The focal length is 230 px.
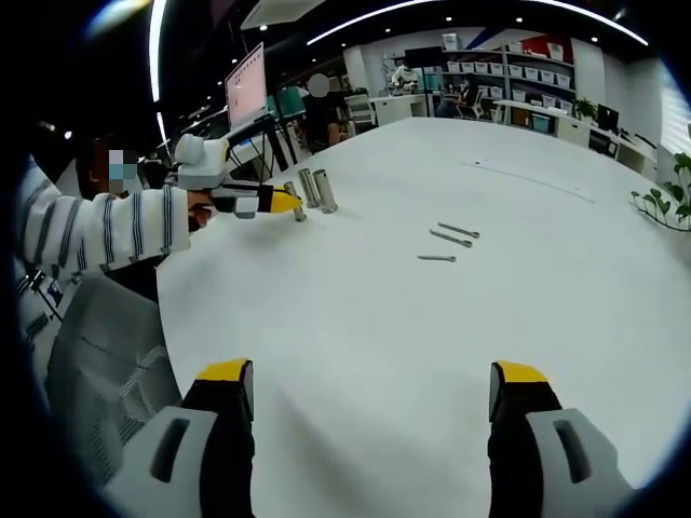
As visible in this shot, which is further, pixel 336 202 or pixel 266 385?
pixel 336 202

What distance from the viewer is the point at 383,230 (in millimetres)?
280

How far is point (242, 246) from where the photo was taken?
332 mm

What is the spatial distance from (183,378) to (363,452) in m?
0.204

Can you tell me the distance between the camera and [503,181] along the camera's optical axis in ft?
1.053

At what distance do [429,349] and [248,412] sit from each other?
0.133 meters

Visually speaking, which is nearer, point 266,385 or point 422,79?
point 266,385

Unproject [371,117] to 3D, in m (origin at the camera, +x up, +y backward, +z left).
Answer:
(2.267, -3.005, -0.187)

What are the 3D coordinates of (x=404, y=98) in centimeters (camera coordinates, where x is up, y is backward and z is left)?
(248.9, -274.3, -66.9)

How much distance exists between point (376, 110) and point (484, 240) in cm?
353.1

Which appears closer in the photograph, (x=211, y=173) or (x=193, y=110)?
(x=211, y=173)

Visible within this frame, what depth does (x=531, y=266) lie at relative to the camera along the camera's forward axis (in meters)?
0.187

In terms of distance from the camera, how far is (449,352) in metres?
0.153

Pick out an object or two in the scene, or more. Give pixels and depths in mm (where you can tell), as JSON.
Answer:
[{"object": "cotter pins", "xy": [451, 239], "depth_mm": 241}, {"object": "striped sleeve", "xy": [119, 232]}]

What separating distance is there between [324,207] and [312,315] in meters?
0.188

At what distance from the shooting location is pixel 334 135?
2.006 metres

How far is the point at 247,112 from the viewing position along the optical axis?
1.804 feet

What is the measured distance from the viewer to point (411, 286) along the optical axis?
0.207m
